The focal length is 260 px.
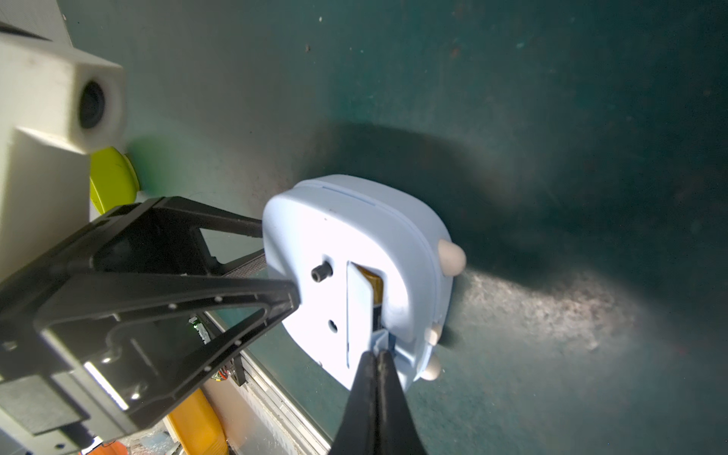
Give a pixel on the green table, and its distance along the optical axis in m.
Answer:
(552, 99), 0.079 m

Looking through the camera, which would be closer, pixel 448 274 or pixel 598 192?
pixel 598 192

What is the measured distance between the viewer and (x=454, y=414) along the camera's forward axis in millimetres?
144

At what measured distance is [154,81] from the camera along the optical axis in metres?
0.255

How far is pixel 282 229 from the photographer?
12.1cm

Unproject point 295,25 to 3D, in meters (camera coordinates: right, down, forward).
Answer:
(-0.038, -0.094, 0.130)

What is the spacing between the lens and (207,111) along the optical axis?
0.682ft

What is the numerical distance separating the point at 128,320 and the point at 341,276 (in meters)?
0.082

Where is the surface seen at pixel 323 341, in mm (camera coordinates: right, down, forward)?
(-22, 53, 122)

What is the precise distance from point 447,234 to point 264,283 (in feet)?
0.281

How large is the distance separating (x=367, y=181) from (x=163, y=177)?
33.7 cm

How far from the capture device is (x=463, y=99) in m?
0.094

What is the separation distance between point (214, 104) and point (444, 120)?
0.185 meters

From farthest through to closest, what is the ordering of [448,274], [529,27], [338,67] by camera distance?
[338,67] > [448,274] > [529,27]

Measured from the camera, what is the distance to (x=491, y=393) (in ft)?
0.407

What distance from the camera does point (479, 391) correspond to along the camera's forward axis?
0.420 feet

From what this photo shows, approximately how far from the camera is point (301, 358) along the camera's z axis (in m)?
0.241

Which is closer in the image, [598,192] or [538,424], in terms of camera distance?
[598,192]
